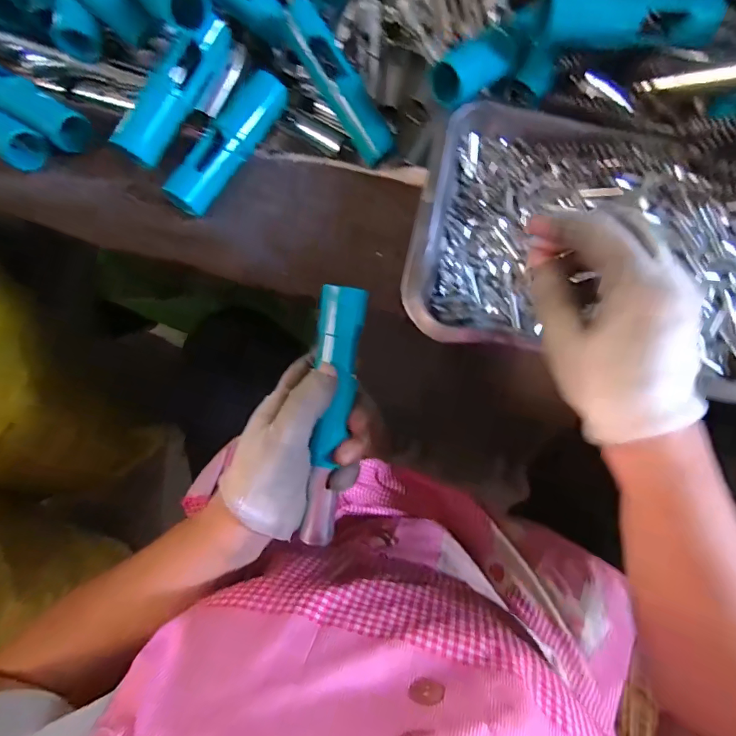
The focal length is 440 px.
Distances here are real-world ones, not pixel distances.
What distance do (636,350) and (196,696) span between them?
25.3cm

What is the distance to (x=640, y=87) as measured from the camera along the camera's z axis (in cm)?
30.9

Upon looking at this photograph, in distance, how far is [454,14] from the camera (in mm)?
334

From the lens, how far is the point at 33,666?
0.941 ft

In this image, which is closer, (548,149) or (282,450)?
(282,450)

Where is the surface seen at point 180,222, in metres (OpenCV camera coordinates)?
(-0.142, -0.111, 0.341)

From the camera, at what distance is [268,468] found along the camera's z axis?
26.1 cm

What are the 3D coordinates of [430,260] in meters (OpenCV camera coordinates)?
(0.043, -0.073, 0.292)

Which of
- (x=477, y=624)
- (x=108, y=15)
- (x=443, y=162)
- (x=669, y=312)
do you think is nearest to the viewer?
(x=669, y=312)

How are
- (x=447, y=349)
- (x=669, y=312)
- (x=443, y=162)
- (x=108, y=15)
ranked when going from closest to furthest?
(x=669, y=312) → (x=443, y=162) → (x=108, y=15) → (x=447, y=349)

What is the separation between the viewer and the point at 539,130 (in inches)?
12.43

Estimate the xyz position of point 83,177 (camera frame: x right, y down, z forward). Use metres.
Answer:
(-0.222, -0.149, 0.355)

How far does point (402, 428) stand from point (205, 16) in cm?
70.3

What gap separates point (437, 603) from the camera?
27.5 cm

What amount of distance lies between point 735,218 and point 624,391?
0.19 m

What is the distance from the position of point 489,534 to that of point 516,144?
377 millimetres

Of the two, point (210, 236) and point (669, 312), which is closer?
point (669, 312)

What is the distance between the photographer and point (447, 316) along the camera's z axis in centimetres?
30.8

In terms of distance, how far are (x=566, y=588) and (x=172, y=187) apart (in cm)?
48.2

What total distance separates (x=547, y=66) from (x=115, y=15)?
1.041 ft

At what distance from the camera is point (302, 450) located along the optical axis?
0.885 ft

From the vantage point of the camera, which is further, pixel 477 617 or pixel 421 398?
pixel 421 398

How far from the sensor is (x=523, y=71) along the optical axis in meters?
0.31
